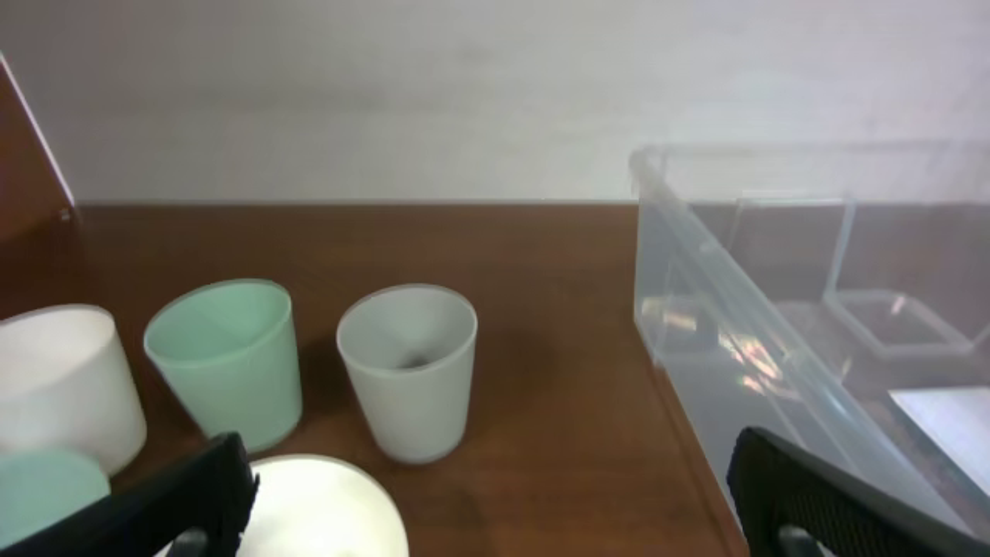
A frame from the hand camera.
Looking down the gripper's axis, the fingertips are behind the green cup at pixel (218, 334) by 199 mm.
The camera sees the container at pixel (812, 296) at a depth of 426 mm.
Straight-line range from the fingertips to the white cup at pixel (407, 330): 230 mm.
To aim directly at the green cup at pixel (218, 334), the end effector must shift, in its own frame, down.
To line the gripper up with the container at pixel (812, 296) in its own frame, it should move 269 mm to the right and 128 mm down.
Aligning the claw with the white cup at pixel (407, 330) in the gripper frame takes 57 mm to the left and 97 mm down.
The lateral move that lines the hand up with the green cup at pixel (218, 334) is 177 mm to the left.
